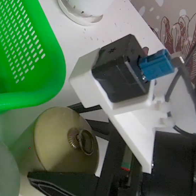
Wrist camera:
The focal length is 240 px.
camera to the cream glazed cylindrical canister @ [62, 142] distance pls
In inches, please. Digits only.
9.5
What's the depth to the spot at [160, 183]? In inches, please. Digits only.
8.1
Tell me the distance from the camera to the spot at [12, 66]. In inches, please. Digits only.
13.3
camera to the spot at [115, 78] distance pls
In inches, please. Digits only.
6.4
